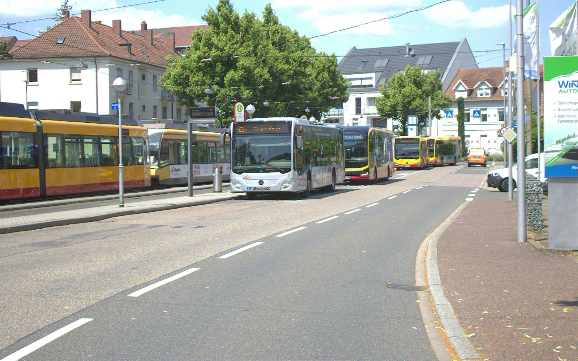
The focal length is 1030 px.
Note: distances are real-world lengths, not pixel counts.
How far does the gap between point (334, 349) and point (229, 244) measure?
993cm

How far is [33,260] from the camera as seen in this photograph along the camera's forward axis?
1527 centimetres

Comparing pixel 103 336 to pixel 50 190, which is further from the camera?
pixel 50 190

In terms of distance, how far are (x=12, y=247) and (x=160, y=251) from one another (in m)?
2.61

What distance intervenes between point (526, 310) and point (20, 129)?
26.6m

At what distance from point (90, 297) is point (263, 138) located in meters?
26.9

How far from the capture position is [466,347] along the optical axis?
865 centimetres

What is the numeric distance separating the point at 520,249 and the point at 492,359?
9006mm

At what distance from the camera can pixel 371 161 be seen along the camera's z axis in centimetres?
5664

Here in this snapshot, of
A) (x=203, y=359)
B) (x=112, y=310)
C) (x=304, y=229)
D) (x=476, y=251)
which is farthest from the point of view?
(x=304, y=229)

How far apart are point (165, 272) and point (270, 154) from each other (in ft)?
87.3

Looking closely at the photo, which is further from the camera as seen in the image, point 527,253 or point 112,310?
point 527,253

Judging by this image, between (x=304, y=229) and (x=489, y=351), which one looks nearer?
(x=489, y=351)

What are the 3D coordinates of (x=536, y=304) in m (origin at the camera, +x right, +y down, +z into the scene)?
(2.64, 1.35, 10.92)

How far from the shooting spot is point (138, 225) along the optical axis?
917 inches

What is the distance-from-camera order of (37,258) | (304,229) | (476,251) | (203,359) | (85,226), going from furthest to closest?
(85,226) → (304,229) → (476,251) → (37,258) → (203,359)

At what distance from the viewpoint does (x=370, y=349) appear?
852 cm

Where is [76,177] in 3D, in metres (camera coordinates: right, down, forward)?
(-7.88, 0.01, 38.65)

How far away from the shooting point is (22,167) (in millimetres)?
35627

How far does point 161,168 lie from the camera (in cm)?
4995

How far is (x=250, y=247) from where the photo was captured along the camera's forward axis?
17669 mm

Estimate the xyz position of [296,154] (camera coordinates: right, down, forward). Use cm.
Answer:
(36, -85, 3890)

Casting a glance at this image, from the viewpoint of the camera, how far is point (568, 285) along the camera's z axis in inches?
491
